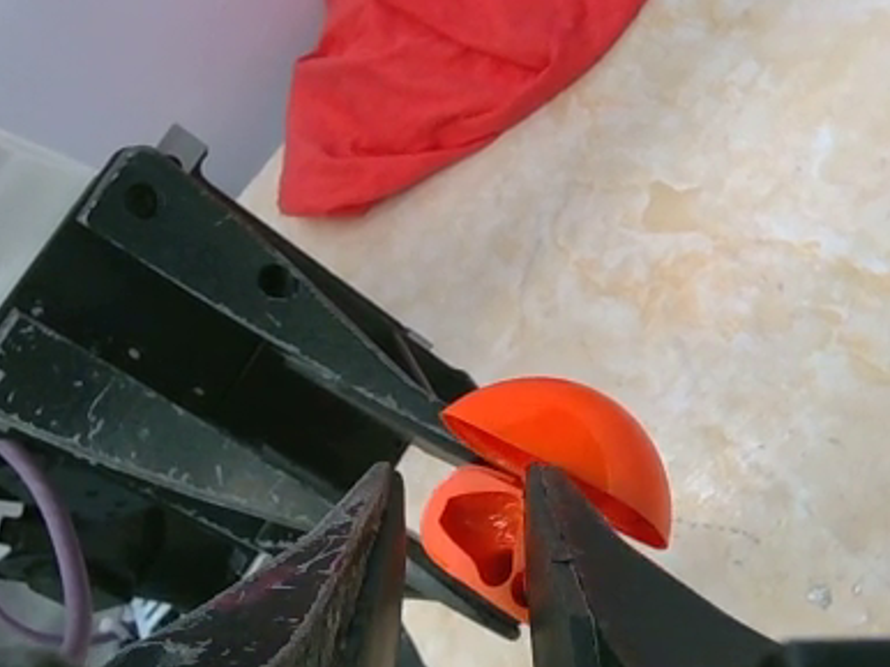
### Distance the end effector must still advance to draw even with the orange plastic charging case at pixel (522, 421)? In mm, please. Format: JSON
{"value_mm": 7}

